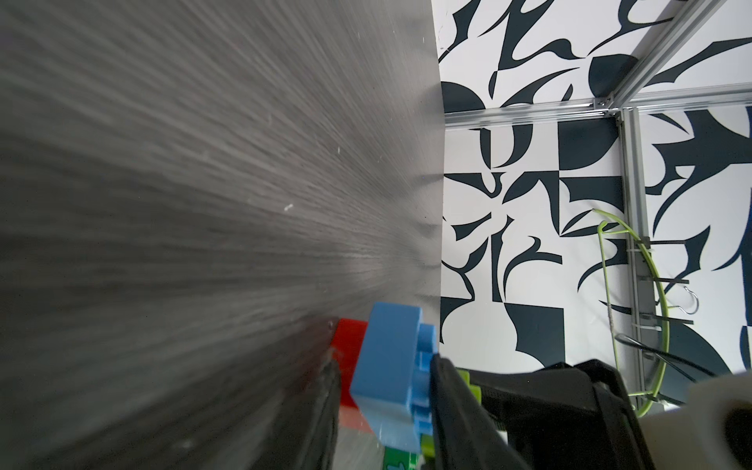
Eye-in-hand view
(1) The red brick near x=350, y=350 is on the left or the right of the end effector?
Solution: To reach the red brick near x=350, y=350, the hand has to go left.
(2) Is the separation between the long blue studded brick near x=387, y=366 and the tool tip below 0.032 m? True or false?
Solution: true
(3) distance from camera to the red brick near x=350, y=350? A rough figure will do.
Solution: The photo places the red brick near x=350, y=350 at a depth of 0.11 m.
